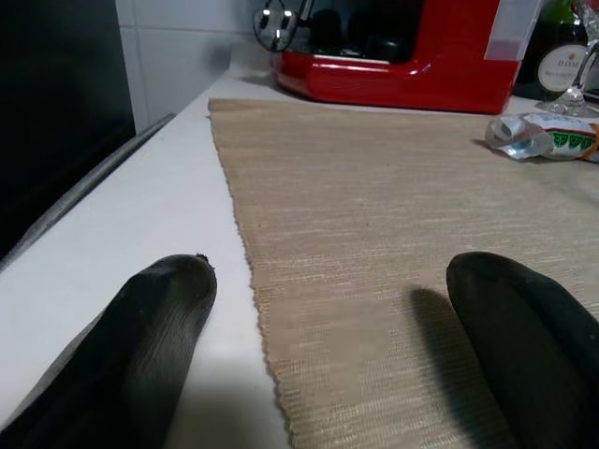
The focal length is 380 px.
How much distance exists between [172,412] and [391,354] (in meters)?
0.05

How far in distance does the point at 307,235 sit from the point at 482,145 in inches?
8.08

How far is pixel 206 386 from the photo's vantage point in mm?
88

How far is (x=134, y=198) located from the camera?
0.559 feet

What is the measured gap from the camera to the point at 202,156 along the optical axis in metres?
0.22

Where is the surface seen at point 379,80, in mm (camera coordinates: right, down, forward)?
(70, -142, 366)

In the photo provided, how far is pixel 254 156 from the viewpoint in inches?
8.81

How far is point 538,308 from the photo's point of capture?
0.222 feet

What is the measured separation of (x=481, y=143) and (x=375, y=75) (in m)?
0.13

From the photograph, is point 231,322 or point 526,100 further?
point 526,100

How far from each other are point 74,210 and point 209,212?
57 mm

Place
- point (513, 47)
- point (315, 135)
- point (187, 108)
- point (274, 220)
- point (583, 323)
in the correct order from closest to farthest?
point (583, 323)
point (274, 220)
point (315, 135)
point (187, 108)
point (513, 47)

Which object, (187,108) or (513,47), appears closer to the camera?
(187,108)

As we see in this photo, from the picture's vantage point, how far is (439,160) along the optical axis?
0.814ft

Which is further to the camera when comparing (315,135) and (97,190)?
(315,135)

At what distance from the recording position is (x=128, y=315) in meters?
0.07

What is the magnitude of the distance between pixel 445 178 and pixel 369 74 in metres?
0.19

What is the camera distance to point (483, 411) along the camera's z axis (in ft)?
0.28

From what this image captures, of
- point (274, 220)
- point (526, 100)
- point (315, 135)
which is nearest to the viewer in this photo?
point (274, 220)

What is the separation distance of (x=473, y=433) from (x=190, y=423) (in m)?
0.06

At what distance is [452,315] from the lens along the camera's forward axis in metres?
0.11

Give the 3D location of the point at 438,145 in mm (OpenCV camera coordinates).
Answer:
(97, -60, 278)

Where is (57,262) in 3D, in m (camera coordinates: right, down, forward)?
(-0.084, 0.012, 0.125)
